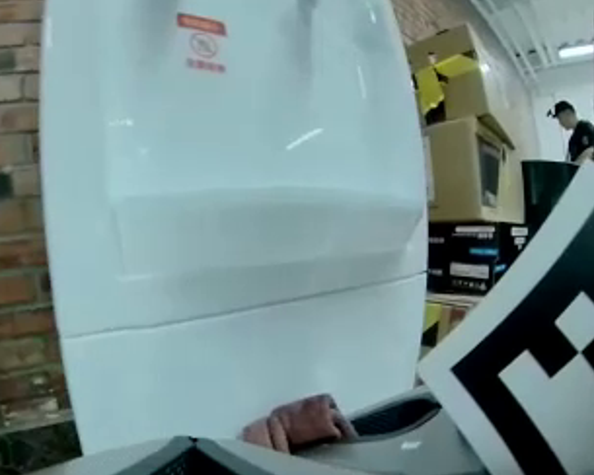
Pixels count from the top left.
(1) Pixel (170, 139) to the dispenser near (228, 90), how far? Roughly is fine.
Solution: 2 in
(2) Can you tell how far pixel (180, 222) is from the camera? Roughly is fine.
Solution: 5 in
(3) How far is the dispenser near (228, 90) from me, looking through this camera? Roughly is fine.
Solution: 7 in
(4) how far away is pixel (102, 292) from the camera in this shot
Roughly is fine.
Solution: 4 in
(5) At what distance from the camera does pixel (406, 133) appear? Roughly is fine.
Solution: 11 in
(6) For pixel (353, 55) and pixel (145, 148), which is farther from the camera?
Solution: pixel (353, 55)
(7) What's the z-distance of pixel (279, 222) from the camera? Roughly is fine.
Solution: 6 in
